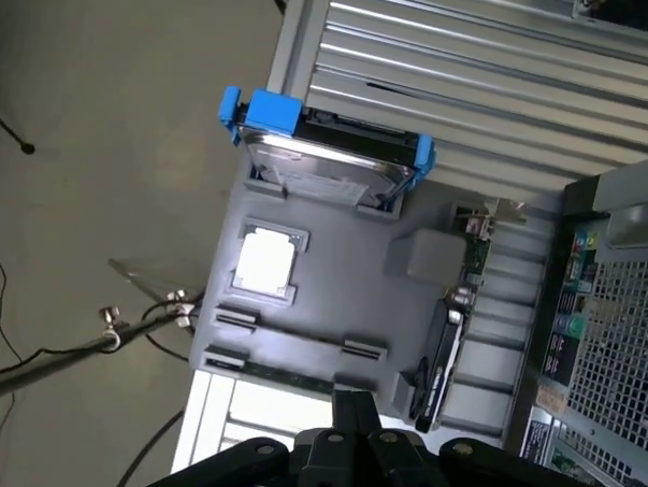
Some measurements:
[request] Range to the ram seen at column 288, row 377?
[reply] 353 mm
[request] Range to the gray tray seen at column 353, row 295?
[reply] 365 mm
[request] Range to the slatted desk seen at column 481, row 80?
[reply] 385 mm
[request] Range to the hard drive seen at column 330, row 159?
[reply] 226 mm
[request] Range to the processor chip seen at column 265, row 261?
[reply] 351 mm
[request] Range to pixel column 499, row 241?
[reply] 378 mm
